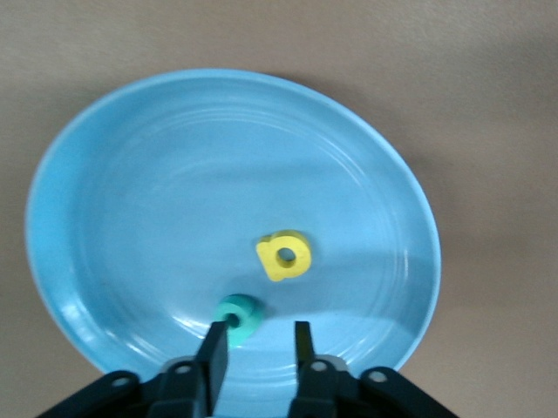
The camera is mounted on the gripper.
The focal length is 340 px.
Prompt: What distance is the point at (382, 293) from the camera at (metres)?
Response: The point at (382, 293) sits about 0.177 metres away.

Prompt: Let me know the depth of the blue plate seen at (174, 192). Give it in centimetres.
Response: The camera is 16.7 centimetres from the blue plate seen at (174, 192).

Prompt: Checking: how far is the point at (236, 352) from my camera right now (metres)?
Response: 0.204 metres.

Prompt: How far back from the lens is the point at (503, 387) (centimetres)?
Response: The depth is 20.7 centimetres.

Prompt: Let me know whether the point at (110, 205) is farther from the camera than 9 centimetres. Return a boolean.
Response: true

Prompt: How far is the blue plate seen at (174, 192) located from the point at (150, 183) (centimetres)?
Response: Best guess: 1.2 centimetres.

